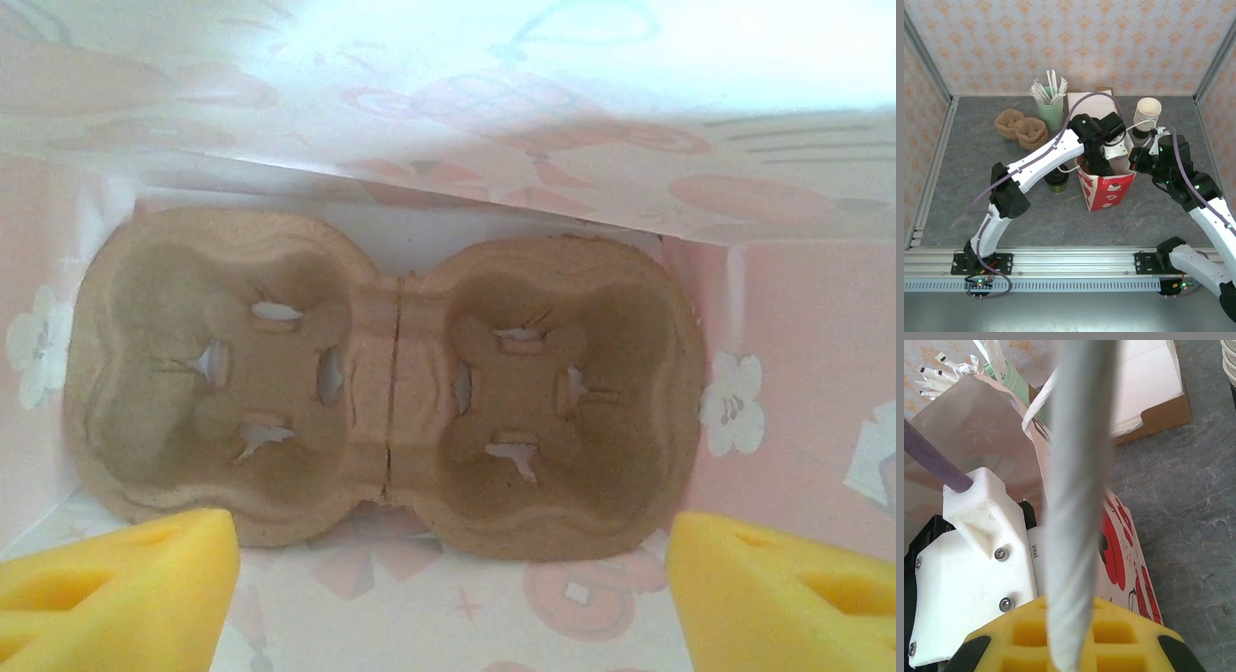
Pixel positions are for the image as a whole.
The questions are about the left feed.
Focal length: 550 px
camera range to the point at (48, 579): 2.8 inches
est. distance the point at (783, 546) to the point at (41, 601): 3.9 inches
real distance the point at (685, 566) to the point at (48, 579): 3.6 inches
